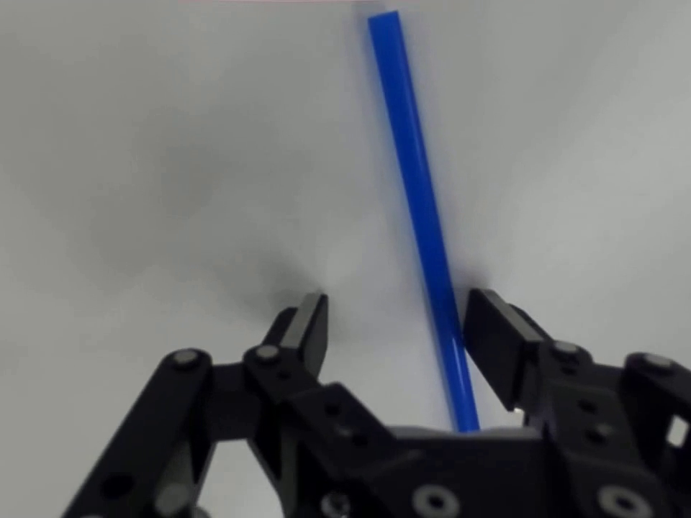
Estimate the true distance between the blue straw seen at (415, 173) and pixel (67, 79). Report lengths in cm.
9.9 centimeters
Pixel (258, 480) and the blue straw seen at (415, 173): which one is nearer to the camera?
the blue straw seen at (415, 173)
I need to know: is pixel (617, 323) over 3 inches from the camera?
yep
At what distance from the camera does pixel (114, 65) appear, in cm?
12.4 centimeters
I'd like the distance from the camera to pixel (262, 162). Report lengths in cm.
14.0 centimeters
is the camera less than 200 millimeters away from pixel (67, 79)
yep
